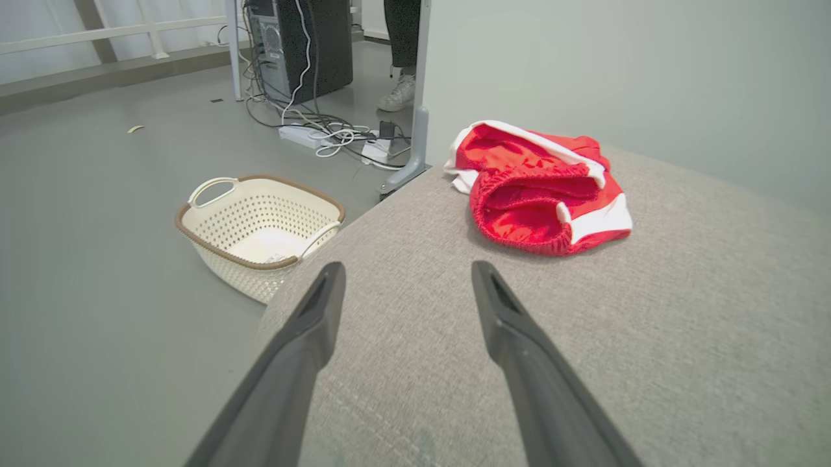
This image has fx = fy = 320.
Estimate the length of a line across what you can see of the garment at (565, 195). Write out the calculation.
Physical size ≈ 15.3 cm
Endpoints: (455, 176), (625, 206)
Size in the image = √((625 − 455)² + (206 − 176)²) = 173 px
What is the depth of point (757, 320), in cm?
19.8
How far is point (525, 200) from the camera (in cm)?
25.7
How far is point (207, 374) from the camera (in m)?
0.519
